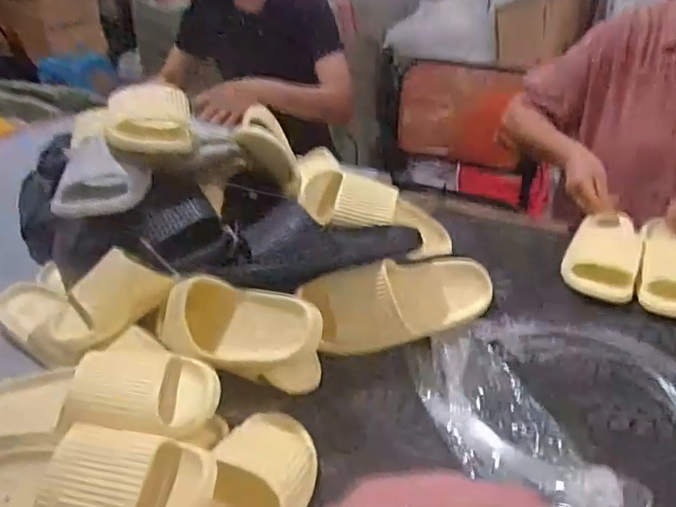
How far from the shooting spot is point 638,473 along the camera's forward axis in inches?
22.59

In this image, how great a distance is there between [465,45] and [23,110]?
1.677 meters

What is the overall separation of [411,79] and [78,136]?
4.875 feet

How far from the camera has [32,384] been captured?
64.6 cm

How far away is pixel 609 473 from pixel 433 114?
1.775 meters

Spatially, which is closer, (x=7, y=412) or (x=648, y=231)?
(x=7, y=412)

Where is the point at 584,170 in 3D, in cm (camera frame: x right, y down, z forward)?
(43.8, -14.8, 99.8)

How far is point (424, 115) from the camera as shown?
2.163 meters

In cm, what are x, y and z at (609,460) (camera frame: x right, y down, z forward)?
(29.3, 22.4, 58.8)

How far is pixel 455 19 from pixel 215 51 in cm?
132.6

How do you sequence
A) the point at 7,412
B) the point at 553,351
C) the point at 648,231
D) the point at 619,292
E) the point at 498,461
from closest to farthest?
the point at 498,461, the point at 7,412, the point at 553,351, the point at 619,292, the point at 648,231

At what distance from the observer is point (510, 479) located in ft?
1.807

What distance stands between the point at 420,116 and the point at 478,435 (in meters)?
1.726

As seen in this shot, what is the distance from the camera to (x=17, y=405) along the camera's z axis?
63.3 cm

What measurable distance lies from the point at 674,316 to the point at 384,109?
2.090 m

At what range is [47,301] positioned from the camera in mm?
740

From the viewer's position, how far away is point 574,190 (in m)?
0.987

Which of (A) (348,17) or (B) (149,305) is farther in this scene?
(A) (348,17)

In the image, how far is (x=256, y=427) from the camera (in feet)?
2.015

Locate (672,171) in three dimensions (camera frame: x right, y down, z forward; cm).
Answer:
(62.4, -15.3, 104.2)

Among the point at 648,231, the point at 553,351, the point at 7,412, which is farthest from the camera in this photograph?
the point at 648,231

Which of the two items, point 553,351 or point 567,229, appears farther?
point 567,229

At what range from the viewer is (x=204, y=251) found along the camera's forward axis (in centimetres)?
72.2
